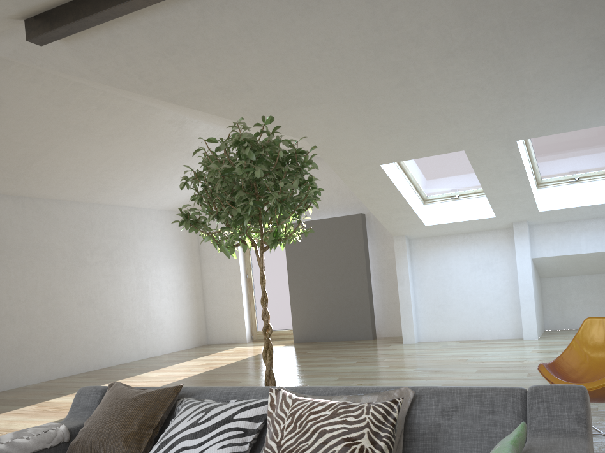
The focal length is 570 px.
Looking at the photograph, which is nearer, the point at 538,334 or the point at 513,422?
the point at 513,422

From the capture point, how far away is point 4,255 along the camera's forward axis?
8390mm

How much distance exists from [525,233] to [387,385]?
3.63m

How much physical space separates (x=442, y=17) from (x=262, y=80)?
1.88 metres

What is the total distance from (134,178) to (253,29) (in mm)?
5149

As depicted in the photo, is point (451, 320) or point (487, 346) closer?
point (487, 346)

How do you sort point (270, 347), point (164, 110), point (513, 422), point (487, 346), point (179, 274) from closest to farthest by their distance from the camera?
point (513, 422), point (270, 347), point (487, 346), point (164, 110), point (179, 274)

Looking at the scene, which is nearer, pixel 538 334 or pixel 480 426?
pixel 480 426

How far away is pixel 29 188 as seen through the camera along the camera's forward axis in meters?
8.68

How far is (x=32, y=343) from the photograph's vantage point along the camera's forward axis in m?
8.53

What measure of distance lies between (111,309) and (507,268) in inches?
259

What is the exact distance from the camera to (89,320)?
9461 millimetres

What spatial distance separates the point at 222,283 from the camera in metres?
11.8

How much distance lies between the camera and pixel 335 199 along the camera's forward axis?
10.6 meters

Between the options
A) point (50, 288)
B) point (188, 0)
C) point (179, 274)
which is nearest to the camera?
point (188, 0)

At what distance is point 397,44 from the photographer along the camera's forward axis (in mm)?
5135

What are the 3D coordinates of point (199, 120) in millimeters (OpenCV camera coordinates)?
(-1497, -1537, 8628)

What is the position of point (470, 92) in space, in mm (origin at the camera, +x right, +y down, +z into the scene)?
(1658, -1317, 5601)

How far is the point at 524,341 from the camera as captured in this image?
7.70 meters

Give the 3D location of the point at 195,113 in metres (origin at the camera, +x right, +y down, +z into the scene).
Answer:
(-1.25, -1.33, 6.98)

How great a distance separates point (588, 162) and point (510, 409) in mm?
6136

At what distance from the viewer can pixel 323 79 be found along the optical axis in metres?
5.69

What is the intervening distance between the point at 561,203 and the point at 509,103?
2.54 meters
